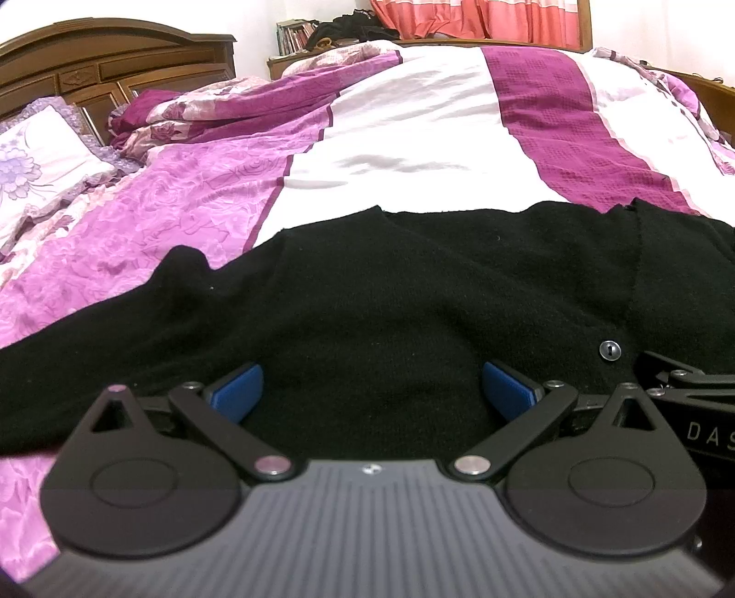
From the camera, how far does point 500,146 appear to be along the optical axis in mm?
399

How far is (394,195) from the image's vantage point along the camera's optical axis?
1.051 ft

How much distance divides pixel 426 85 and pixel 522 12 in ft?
7.469

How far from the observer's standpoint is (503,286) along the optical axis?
17.7 centimetres

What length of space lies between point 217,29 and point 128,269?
2047mm

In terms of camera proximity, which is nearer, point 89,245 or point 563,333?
point 563,333

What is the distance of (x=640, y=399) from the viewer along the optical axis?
7.0cm

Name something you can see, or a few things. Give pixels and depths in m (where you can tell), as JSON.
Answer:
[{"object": "wooden headboard", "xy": [114, 60]}, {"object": "floral pillow", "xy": [32, 152]}, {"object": "black knit cardigan", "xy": [413, 294], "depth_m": 0.176}, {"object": "dark button", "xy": [609, 350], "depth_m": 0.136}]

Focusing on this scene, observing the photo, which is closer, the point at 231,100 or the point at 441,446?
the point at 441,446

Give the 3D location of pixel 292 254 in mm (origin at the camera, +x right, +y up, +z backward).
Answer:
(-54, 19, -223)

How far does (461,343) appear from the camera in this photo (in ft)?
0.511

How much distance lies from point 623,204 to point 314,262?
29.9 cm

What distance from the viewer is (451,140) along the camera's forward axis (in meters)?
0.432

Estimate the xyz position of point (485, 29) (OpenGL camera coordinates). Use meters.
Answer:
(0.834, 1.873, -1.908)

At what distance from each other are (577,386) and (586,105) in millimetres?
549

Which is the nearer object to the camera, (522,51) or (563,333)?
(563,333)

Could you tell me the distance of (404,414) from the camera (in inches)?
4.94

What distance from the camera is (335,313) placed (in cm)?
17.1
